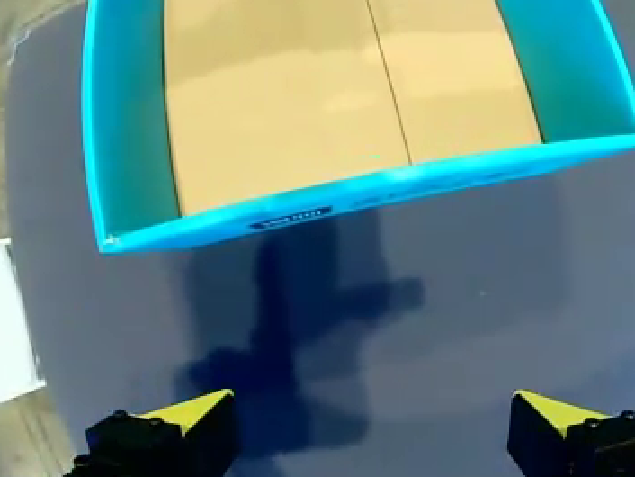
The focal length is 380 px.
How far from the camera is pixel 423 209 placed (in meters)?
0.332

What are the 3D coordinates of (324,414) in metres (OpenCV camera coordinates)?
(0.003, 0.166, 0.334)

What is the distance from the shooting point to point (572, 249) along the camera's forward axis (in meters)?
0.330

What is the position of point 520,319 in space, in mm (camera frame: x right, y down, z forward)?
(199, 80, 331)

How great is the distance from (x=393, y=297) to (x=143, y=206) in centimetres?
22.3

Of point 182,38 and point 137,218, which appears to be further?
point 182,38

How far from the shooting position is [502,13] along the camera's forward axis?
1.062 feet

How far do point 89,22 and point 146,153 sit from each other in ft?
0.379

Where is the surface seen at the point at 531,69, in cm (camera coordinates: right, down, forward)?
(20.7, -17.4, 31.0)

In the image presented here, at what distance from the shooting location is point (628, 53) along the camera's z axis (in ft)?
1.079

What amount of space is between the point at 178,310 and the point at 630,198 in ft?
1.648

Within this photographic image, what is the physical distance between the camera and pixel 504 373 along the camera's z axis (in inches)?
13.03

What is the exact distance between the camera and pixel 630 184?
329 millimetres

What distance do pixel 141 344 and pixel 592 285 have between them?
1.553ft

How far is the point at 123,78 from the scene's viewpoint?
239 mm

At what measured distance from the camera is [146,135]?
0.278 metres

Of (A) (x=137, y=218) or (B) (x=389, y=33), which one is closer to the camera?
(A) (x=137, y=218)

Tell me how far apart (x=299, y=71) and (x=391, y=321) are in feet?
0.806

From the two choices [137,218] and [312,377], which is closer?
[137,218]

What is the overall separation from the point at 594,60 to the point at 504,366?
0.298m

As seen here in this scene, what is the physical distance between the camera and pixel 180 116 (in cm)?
33.2
